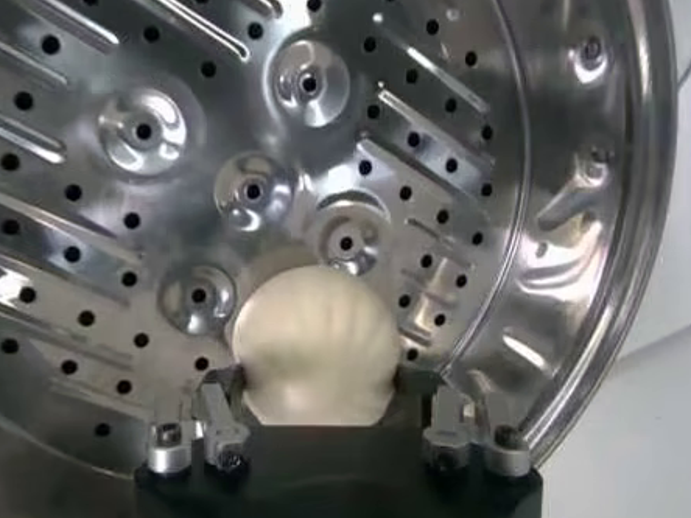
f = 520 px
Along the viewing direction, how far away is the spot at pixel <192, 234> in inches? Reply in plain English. 8.5 inches, roughly.
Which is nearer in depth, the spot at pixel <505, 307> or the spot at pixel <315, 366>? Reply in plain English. The spot at pixel <315, 366> is the nearer one.
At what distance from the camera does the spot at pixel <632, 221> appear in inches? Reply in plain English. Maybe 8.8 inches.
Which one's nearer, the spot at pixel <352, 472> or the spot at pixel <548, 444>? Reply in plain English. Pretty sure it's the spot at pixel <352, 472>.
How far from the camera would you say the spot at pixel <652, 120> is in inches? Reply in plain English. Roughly 8.3 inches from the viewpoint.
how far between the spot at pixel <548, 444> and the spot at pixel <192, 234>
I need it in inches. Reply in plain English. Estimated: 7.0 inches.
